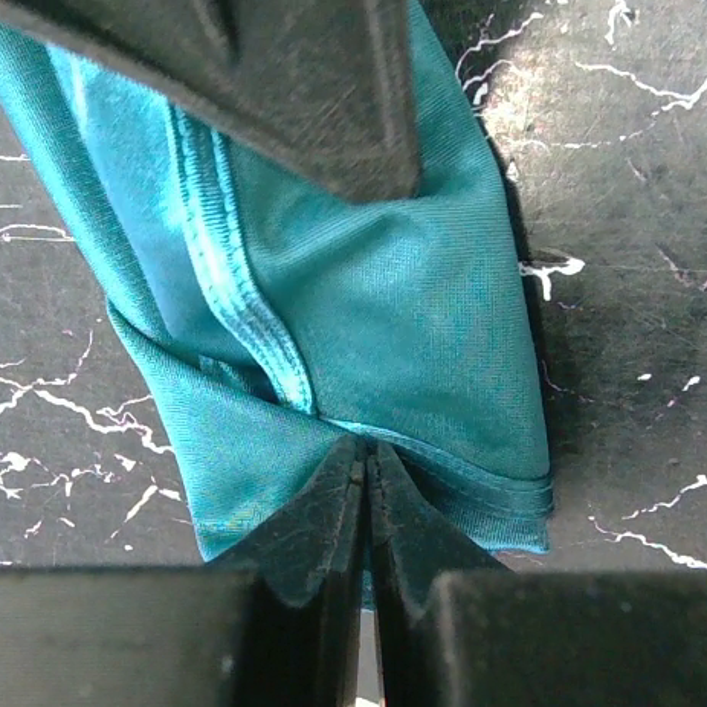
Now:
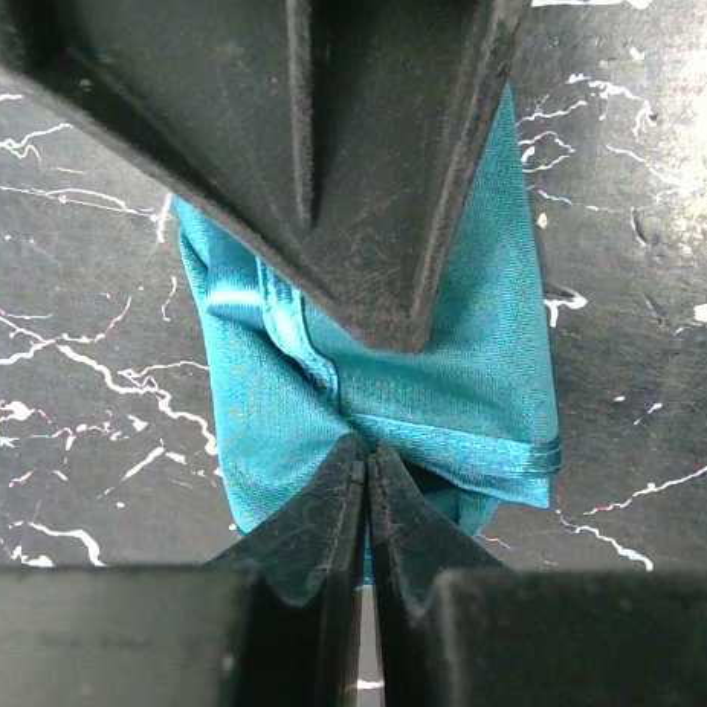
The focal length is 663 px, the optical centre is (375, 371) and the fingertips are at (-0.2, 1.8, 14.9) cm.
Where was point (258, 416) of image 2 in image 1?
[222, 454]
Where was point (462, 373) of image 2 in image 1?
[434, 380]
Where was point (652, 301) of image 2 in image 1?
[667, 251]
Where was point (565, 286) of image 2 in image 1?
[554, 249]
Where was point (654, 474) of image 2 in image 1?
[703, 464]
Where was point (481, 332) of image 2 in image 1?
[451, 326]
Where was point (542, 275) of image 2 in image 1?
[522, 241]
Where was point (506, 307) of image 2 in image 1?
[476, 293]
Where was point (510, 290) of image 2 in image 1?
[473, 268]
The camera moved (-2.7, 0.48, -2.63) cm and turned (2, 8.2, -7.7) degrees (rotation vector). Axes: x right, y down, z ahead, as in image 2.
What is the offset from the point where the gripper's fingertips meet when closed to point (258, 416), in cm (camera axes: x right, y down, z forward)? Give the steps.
Same point in image 1: (222, 454)
Lens distortion: small
With the camera's turn undone = (222, 454) rotated by (-2, -8.2, 7.7) degrees = (105, 453)
Parallax in x = 105 − 258 = -153 px
Pixels from centre = 105 − 375 = -270 px
Depth = (focal length × move right − pixels from centre × move ahead) / parallax = (663 × (-2.7) − (-270) × (-2.63)) / (-153) = (-1790.1 − 710.1) / (-153) = -2500.2 / (-153) = 16.3 cm
Right of the camera = (x − centre x) × depth / focal length = (258 − 375) × 16.3 / 663 = -2.9 cm
Down from the camera = (y − centre y) × depth / focal length = (416 − 371) × 16.3 / 663 = 1.1 cm
From the fingertips = (right, down, depth) − fingertips = (-2.9, 1.1, 16.3) − (-0.2, 1.8, 14.9) = (-2.7, -0.7, 1.4) cm
Between the fingers? maybe
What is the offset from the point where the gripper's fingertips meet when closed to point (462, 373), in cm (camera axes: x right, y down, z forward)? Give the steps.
Same point in image 1: (434, 380)
Lens distortion: small
With the camera's turn undone = (434, 380) rotated by (-2, -8.2, 7.7) degrees = (336, 405)
Parallax in x = 336 − 462 = -126 px
Pixels from centre = 336 − 375 = -39 px
Depth = (focal length × move right − pixels from centre × move ahead) / parallax = (663 × (-2.7) − (-39) × (-2.63)) / (-126) = (-1790.1 − 102.57) / (-126) = -1892.67 / (-126) = 15.0 cm
Right of the camera = (x − centre x) × depth / focal length = (462 − 375) × 15.0 / 663 = 2.0 cm
Down from the camera = (y − centre y) × depth / focal length = (373 − 371) × 15.0 / 663 = 0.0 cm
From the fingertips = (right, down, depth) − fingertips = (2.0, 0.0, 15.0) − (-0.2, 1.8, 14.9) = (2.2, -1.8, 0.1) cm
Between the fingers? maybe
